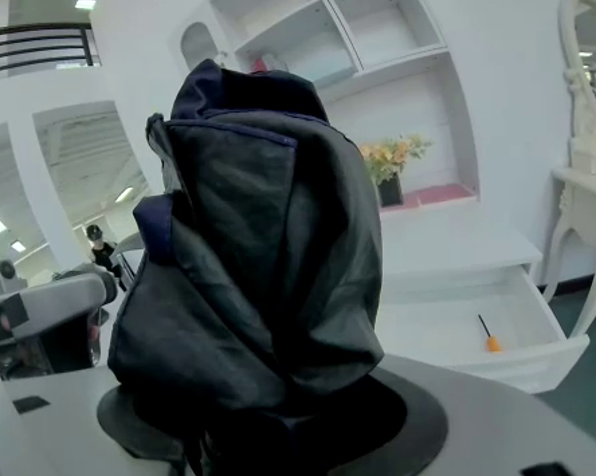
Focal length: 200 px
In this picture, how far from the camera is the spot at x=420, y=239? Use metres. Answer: 0.540 m
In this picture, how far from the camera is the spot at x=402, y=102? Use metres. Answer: 0.725 m
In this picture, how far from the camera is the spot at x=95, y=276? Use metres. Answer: 0.096 m
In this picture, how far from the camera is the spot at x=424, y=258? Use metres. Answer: 0.463 m
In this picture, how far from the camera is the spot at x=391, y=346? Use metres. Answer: 0.413 m
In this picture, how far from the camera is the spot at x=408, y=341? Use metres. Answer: 0.407 m
